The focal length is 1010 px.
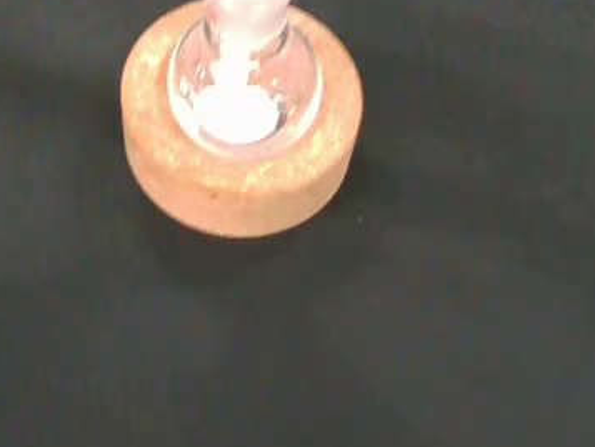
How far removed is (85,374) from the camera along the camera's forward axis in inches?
12.33

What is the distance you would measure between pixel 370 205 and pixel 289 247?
3.4 cm

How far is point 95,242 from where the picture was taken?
1.097 ft

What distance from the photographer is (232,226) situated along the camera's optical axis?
0.34 meters

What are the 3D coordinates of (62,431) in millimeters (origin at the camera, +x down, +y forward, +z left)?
(62, 305, 70)

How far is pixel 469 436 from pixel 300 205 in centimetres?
9.1

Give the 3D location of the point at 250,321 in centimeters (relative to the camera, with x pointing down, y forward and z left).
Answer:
(3.2, 32.8, 1.5)

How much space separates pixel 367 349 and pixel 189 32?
0.381 feet

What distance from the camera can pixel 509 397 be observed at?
32.7cm

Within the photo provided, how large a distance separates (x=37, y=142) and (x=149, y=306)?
0.07 m

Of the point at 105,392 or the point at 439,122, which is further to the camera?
the point at 439,122

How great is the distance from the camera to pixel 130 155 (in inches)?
13.41

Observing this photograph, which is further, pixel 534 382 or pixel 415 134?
pixel 415 134

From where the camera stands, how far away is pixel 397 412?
1.051 feet

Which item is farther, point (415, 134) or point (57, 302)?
point (415, 134)

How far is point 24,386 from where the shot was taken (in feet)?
1.01

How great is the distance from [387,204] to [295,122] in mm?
49

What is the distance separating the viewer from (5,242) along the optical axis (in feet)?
1.08

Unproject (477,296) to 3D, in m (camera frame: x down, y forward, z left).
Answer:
(0.024, 0.342, -0.061)

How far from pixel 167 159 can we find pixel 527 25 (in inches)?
6.40

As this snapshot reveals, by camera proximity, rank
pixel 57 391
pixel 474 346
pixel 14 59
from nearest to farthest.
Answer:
pixel 57 391
pixel 474 346
pixel 14 59

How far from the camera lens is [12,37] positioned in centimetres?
36.7

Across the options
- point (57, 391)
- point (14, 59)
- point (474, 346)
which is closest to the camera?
point (57, 391)
